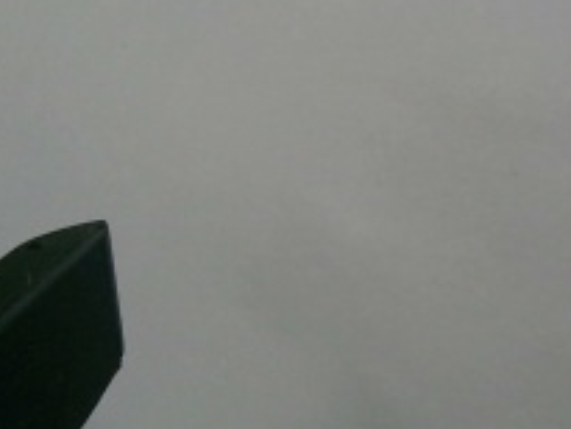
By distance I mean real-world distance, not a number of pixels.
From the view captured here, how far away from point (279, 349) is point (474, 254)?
0.072 meters

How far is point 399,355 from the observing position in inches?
7.36

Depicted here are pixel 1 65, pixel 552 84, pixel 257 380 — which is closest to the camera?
pixel 257 380

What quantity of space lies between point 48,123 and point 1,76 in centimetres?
4.7

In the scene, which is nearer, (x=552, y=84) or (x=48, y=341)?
(x=48, y=341)

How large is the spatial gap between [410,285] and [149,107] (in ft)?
0.463

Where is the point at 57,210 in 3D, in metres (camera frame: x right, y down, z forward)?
(-0.090, -0.002, 0.251)

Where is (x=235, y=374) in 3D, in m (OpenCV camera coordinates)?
(-0.016, 0.052, 0.198)

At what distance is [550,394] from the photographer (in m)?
0.170

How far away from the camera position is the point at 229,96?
26.2 cm

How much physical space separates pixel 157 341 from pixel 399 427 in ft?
0.285

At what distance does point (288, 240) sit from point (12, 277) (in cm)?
14.5

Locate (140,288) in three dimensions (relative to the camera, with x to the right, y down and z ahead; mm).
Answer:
(-51, 27, 223)

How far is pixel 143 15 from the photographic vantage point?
0.303 m

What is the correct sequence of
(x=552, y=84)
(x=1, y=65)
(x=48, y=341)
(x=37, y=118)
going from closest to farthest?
(x=48, y=341), (x=552, y=84), (x=37, y=118), (x=1, y=65)

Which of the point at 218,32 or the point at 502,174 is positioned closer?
the point at 502,174

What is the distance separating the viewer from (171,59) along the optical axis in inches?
11.10

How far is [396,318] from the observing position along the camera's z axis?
19.4 cm

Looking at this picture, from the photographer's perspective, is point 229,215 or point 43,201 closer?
point 229,215

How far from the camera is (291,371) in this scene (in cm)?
19.4

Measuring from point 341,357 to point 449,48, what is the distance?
0.452 ft

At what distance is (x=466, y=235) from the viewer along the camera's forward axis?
7.97 inches

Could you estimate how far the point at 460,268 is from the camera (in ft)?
0.645
